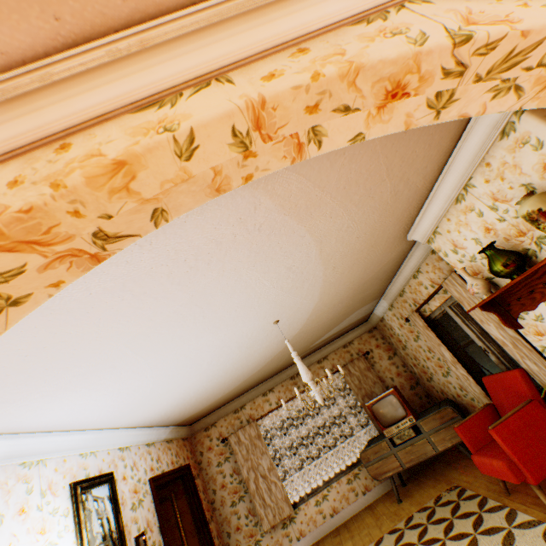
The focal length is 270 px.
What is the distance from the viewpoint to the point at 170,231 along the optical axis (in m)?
1.66

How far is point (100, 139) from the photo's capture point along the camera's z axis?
32.7 inches

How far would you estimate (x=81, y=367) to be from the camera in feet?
7.69

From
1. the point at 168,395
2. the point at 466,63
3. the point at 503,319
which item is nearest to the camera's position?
the point at 466,63

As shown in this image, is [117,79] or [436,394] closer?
[117,79]

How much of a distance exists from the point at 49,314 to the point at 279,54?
6.23ft

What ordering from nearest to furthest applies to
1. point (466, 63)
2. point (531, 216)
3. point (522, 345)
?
point (466, 63) → point (531, 216) → point (522, 345)

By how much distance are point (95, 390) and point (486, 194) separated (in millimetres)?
4312

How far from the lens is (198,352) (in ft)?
11.1

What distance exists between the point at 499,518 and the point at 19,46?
5440 millimetres

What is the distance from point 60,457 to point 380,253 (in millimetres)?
4658

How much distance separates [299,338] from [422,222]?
3.01 meters

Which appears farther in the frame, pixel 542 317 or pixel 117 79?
pixel 542 317

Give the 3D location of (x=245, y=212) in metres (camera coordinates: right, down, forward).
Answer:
(-0.19, -0.41, 1.85)

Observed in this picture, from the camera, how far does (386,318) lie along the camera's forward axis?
21.6 feet

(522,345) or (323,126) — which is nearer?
(323,126)

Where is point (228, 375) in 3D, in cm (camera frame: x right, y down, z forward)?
(-80, 184, 490)

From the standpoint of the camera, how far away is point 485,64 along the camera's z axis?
3.10 ft

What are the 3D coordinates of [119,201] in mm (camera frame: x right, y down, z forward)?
(-480, -222, 851)

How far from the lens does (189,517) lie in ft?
17.1

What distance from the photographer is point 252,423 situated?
6.56 meters

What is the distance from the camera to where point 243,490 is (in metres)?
6.07

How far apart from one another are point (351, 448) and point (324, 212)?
45.1 m
